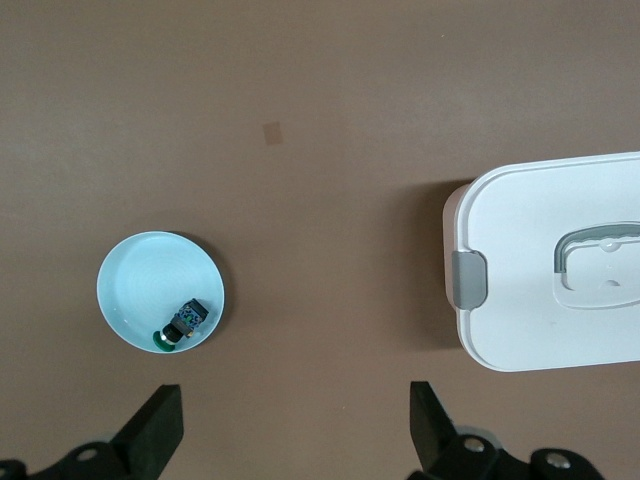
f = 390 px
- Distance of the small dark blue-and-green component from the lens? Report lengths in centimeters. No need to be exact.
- About 56 cm.
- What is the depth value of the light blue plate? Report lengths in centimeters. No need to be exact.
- About 58 cm.
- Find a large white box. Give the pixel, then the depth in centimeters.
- (540, 299), 43 cm
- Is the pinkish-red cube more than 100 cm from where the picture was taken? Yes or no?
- Not in view.
